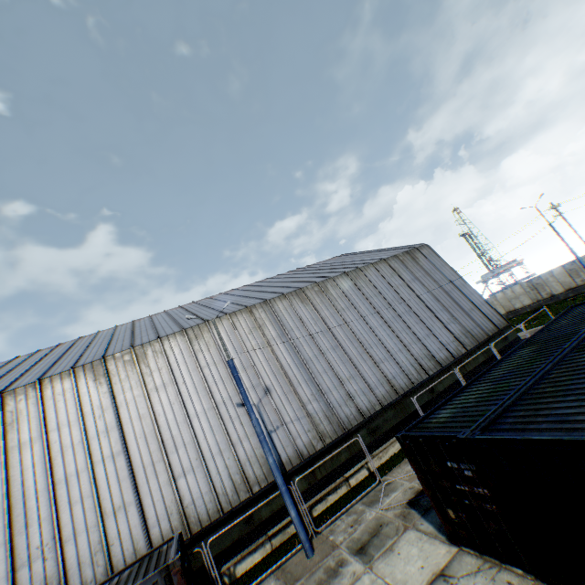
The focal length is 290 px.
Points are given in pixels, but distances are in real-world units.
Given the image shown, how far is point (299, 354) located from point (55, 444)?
12.7 metres

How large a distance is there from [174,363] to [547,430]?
1607cm

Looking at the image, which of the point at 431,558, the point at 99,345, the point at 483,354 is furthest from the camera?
the point at 483,354

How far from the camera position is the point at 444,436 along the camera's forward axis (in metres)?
7.23

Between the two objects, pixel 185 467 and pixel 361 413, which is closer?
pixel 185 467

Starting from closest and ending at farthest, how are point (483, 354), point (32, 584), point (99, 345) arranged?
1. point (32, 584)
2. point (99, 345)
3. point (483, 354)

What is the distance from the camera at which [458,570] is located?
23.6 feet

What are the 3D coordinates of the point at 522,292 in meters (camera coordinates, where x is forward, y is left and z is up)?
(37.78, -29.69, 0.06)

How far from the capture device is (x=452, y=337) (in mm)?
21812

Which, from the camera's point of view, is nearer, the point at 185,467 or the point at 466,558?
the point at 466,558

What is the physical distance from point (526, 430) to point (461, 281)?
74.3ft

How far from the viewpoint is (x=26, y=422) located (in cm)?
1365

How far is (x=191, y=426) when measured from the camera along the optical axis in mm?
14906

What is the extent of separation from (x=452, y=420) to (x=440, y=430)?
0.50m

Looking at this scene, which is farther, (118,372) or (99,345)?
(99,345)

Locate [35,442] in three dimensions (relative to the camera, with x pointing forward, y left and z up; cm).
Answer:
(1327, 1167, -682)

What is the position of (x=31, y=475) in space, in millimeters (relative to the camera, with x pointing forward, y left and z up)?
(12578, 11222, -7881)

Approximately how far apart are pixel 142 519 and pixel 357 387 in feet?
40.6

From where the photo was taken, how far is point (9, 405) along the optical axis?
13.9m

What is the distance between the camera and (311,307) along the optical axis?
20891mm

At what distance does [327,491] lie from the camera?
13992mm

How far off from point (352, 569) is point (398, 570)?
1617 mm

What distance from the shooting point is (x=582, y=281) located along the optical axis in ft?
106
